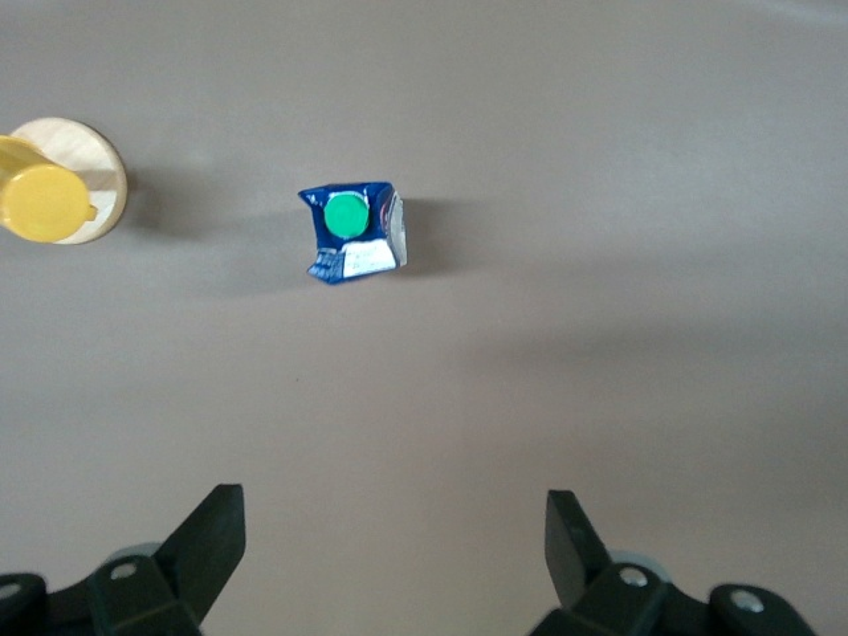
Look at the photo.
**Question:** left/right distance from the fingertips to the milk at 351,232
In inches, please. Answer in JSON. Use signs: + is left.
**Answer:** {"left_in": 1.8}

**Question:** Is the gap between the fingertips and the yellow cup at 43,202 smaller than 33 inches? Answer in JSON.
**Answer:** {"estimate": true}

**Question:** Robot, how far forward along the tool axis is the milk at 351,232 from your fingertips? In inches, please. Answer in JSON.
**Answer:** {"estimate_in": 8.5}

